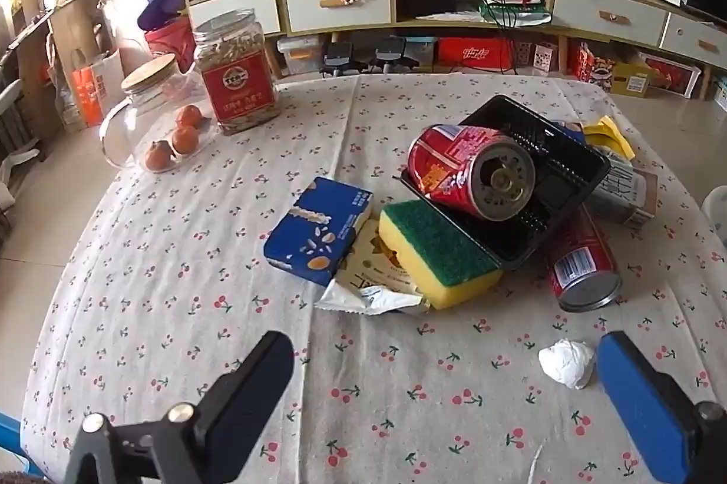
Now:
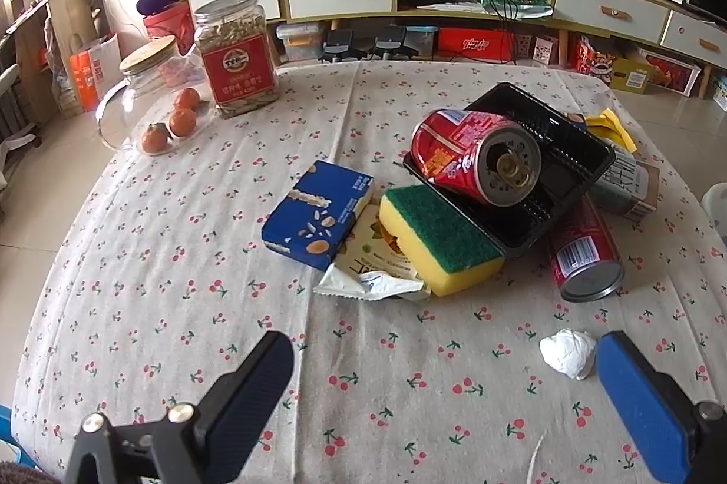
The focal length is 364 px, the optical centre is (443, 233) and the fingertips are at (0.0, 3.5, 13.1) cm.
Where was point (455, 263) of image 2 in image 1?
[452, 277]
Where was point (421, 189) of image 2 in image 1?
[419, 204]
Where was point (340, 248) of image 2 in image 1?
[341, 264]
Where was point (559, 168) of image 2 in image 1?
[556, 179]
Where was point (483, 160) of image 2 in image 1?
[477, 176]
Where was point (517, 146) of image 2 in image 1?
[511, 160]
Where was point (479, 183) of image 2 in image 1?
[473, 198]
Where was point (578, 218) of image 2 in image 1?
[575, 229]
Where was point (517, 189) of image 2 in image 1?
[512, 203]
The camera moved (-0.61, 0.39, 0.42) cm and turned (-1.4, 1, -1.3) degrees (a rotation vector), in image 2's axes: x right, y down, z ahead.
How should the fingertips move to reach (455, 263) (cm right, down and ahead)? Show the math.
Same point in image 1: (452, 277)
Lens distortion: small
Corrected for the turn = (452, 277) rotated by (1.4, -1, 1.3) degrees = (445, 268)
Shift in x = 445 − 455 = -10 px
Pixels from centre = 445 − 443 = 2 px
Depth = (focal length × move right − pixels from centre × move ahead) ÷ shift = (364 × (-0.61) − 2 × 0.42) ÷ (-10) = (-222.04 − 0.84) ÷ (-10) = -222.88 ÷ (-10) = 22.3 cm
Right of the camera = (x − centre x) × depth ÷ focal length = (455 − 443) × 22.3 ÷ 364 = 0.7 cm
Down from the camera = (y − centre y) × depth ÷ focal length = (263 − 233) × 22.3 ÷ 364 = 1.8 cm
From the fingertips = (right, down, depth) − fingertips = (0.7, 1.8, 22.3) − (0.0, 3.5, 13.1) = (0.7, -1.7, 9.2) cm
Between the fingers? no
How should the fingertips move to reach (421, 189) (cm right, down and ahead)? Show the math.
Same point in image 1: (419, 204)
Lens distortion: small
Corrected for the turn = (419, 204) rotated by (1.4, -1, 1.3) degrees = (413, 194)
Shift in x = 413 − 421 = -8 px, too small to triangulate
Depth by eye ≈ 27.6 cm
Right of the camera = (x − centre x) × depth ÷ focal length = (421 − 443) × 27.6 ÷ 364 = -1.7 cm
Down from the camera = (y − centre y) × depth ÷ focal length = (189 − 233) × 27.6 ÷ 364 = -3.3 cm
From the fingertips = (right, down, depth) − fingertips = (-1.7, -3.3, 27.6) − (0.0, 3.5, 13.1) = (-1.7, -6.8, 14.5) cm
Between the fingers? no
